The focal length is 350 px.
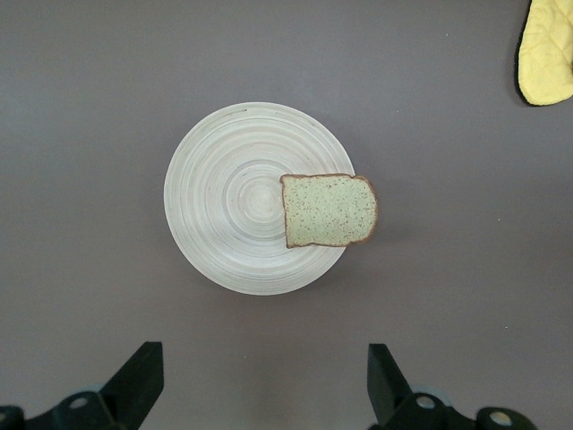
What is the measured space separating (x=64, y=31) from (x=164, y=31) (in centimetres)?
15.4

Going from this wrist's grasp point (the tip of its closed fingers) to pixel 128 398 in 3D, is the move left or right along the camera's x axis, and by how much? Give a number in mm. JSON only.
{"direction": "left", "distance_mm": 45}

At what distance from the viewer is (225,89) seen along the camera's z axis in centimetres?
53.9

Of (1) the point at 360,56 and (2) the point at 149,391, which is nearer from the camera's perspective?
(2) the point at 149,391

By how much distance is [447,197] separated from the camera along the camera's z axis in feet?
1.824

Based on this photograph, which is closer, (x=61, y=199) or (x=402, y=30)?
(x=402, y=30)

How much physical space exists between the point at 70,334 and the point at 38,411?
178 millimetres

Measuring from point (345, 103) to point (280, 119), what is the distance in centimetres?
10.7

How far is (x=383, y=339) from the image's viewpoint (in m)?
0.605

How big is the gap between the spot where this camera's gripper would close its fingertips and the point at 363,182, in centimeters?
37.0

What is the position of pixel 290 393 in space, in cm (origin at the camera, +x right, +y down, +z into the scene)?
(0.3, 31.9, 63.1)

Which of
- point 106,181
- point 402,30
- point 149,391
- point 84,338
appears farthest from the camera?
point 84,338

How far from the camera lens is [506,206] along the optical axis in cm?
55.4

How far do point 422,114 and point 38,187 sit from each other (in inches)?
25.01

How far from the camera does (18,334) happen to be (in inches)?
24.69

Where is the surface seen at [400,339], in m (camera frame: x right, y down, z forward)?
(0.195, 0.210, 0.604)

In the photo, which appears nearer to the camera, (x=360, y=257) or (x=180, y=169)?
(x=180, y=169)

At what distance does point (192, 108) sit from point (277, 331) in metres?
0.399

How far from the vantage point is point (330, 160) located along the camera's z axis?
524 millimetres

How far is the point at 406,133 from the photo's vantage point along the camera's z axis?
1.773ft

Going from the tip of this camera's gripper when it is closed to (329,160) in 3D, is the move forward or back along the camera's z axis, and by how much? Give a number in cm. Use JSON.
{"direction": "forward", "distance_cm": 36.0}

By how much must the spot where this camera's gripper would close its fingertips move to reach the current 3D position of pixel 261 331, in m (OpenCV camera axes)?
(-0.038, 0.137, 0.448)

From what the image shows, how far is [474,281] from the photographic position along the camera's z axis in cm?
58.0

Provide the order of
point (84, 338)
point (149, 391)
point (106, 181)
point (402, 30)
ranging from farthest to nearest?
point (84, 338), point (106, 181), point (402, 30), point (149, 391)

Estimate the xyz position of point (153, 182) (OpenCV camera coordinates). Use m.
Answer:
(-0.224, -0.060, 0.571)

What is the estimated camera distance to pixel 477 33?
1.670 ft

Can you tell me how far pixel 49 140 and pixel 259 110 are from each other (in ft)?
1.155
